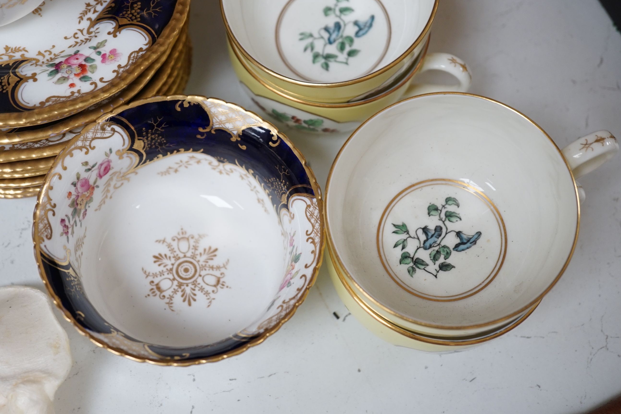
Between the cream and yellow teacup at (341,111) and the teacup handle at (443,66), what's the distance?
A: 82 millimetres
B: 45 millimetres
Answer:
B
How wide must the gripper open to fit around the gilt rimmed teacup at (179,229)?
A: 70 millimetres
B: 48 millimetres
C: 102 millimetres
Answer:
C
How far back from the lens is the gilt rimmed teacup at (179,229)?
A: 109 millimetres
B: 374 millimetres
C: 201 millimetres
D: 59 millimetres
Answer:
B
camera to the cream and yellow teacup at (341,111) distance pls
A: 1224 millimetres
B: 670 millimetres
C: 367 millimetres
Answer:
C
